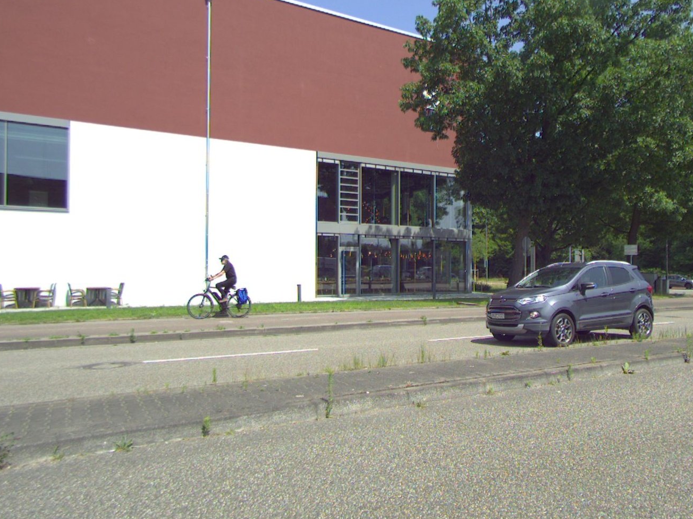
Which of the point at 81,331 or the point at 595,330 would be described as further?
the point at 81,331

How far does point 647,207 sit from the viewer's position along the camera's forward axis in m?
33.1

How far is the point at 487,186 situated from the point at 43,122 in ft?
60.3

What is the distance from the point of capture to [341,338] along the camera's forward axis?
11384 mm

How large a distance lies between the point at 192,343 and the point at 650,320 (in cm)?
993

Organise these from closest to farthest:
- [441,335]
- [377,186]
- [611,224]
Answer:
1. [441,335]
2. [377,186]
3. [611,224]

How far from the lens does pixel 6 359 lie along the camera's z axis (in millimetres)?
9209

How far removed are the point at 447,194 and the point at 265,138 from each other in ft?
62.6

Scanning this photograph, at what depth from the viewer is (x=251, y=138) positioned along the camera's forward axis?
1002 inches

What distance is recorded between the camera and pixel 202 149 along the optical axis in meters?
24.4

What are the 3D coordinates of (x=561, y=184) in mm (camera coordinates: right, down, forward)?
(9298, -3097, 21870)

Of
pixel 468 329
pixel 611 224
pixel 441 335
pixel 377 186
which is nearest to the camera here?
pixel 441 335

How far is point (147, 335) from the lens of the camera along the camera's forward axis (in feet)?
40.7

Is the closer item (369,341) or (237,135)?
(369,341)

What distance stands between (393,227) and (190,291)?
11031mm

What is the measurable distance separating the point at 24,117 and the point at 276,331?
15091 millimetres

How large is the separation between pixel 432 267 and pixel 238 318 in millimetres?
22815

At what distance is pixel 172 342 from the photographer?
11.5 metres

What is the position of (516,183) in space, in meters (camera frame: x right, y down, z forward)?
(7.96, -3.42, 23.89)

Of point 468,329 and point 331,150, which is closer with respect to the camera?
point 468,329

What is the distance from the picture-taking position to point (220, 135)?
2470 centimetres

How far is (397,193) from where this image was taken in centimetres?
2892

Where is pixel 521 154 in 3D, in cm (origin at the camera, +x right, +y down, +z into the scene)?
(730, -423, 2128)
